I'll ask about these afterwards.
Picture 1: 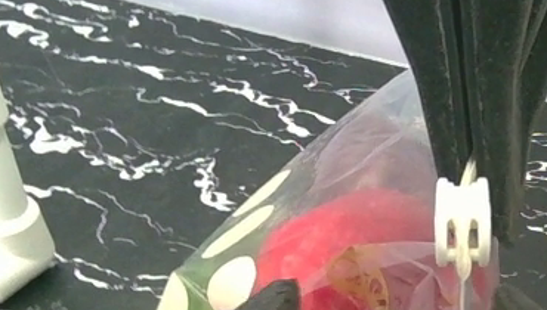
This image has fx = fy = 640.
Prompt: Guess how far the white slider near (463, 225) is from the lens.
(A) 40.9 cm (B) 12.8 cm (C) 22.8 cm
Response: B

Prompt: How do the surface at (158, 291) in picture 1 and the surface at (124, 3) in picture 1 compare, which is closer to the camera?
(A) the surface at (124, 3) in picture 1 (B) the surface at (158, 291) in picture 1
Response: B

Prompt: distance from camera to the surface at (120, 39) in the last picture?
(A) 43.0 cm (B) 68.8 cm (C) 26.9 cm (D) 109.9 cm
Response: B

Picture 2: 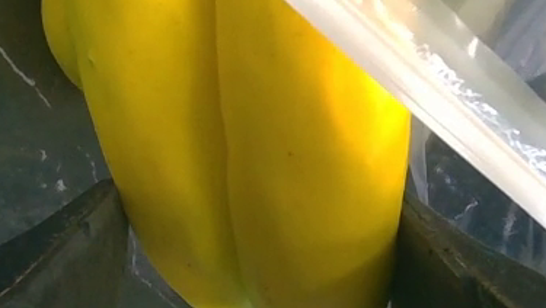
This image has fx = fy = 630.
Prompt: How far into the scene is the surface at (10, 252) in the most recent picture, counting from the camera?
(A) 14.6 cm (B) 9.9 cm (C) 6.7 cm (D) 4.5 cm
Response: B

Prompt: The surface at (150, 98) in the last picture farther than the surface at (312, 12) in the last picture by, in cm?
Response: 2.1 cm.

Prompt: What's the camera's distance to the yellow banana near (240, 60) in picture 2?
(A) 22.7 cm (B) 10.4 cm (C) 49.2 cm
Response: B

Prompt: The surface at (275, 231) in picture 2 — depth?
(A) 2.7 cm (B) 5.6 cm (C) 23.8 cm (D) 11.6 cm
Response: D

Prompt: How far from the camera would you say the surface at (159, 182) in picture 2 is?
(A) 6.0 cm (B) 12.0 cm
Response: B

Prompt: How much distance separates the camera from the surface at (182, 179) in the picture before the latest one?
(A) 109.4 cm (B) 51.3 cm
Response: B

